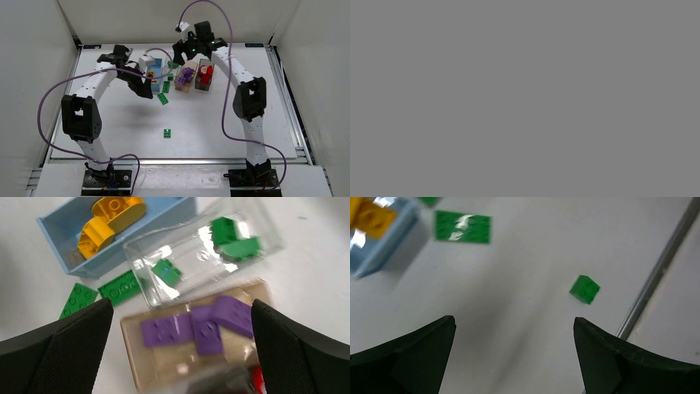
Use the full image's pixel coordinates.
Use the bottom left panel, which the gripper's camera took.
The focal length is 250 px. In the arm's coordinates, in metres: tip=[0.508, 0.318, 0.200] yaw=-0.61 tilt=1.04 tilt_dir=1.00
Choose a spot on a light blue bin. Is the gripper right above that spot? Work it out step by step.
Light blue bin: at (102, 257)
Where the gripper would land: (194, 309)
Error right in the image ≈ -0.103 m
Error up in the image ≈ 0.056 m
Image right, in the arm's axes = (cos(yaw), sin(yaw)) = (cos(-0.61), sin(-0.61)) = (0.820, -0.573)
Image up, in the arm's axes = (-sin(yaw), cos(yaw)) = (0.573, 0.820)
Move = error right × image right + error up × image up = -0.103 × (0.820, -0.573) + 0.056 × (0.573, 0.820) = (-0.052, 0.105) m
New position = tip + move = (0.508, 0.318) + (-0.052, 0.105) = (0.456, 0.423) m
Length of the move = √((-0.052)² + 0.105²) = 0.117 m
Lined up (within 0.02 m)? 0.117 ≥ 0.02, so no
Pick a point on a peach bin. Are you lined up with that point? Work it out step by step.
Peach bin: at (172, 362)
Where the gripper would land: (194, 309)
Error right in the image ≈ -0.029 m
Error up in the image ≈ -0.067 m
Image right, in the arm's axes = (cos(yaw), sin(yaw)) = (cos(-0.61), sin(-0.61)) = (0.820, -0.573)
Image up, in the arm's axes = (-sin(yaw), cos(yaw)) = (0.573, 0.820)
Move = error right × image right + error up × image up = -0.029 × (0.820, -0.573) + (-0.067) × (0.573, 0.820) = (-0.062, -0.038) m
New position = tip + move = (0.508, 0.318) + (-0.062, -0.038) = (0.446, 0.280) m
Length of the move = √((-0.062)² + (-0.038)²) = 0.073 m
Lined up (within 0.02 m)? 0.073 ≥ 0.02, so no
